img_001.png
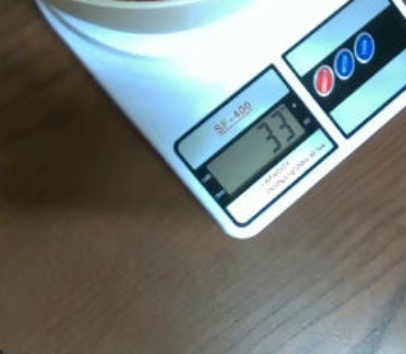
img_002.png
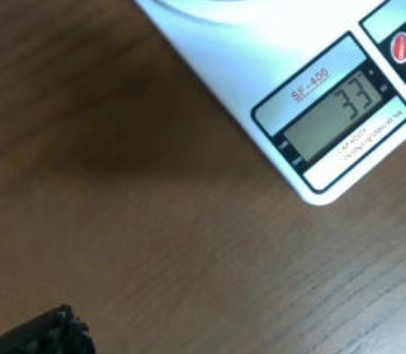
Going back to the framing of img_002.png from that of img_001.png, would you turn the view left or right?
left

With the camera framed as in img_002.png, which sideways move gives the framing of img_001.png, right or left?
right

